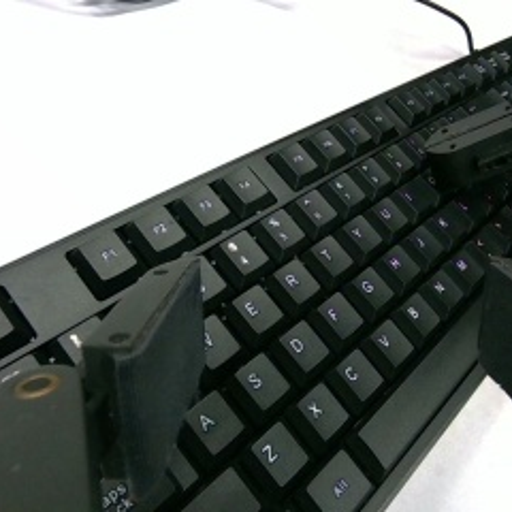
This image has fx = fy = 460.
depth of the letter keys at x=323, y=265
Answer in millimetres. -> About 171 millimetres from the camera.
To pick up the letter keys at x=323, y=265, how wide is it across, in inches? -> Maybe 0.6 inches.
